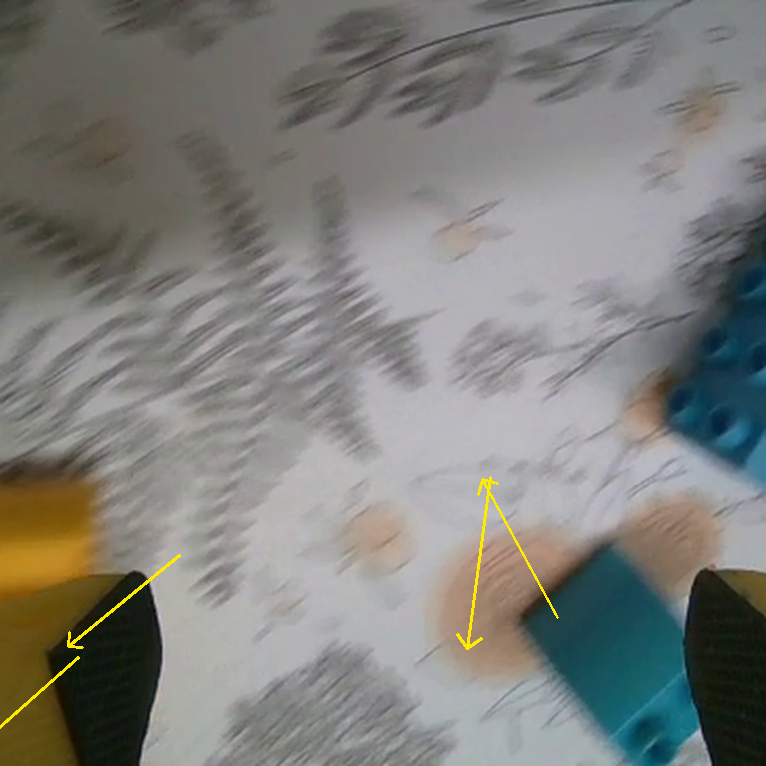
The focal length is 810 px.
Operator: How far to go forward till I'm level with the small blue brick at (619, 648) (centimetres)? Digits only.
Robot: 6.2
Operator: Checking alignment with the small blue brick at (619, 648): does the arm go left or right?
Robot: right
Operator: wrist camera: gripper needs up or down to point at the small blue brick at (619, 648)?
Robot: down
